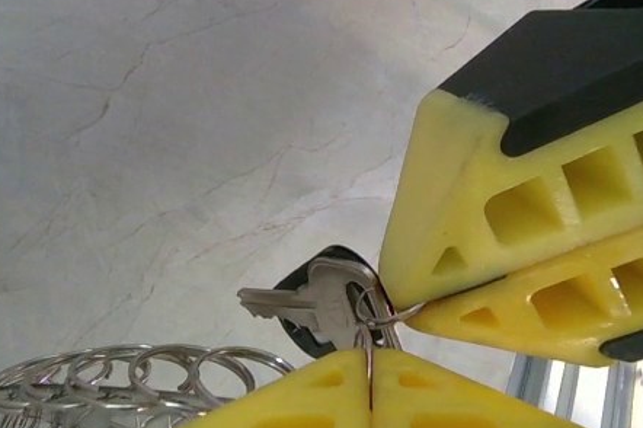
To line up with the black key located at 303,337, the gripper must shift left.
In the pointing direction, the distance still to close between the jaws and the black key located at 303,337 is 32 mm.
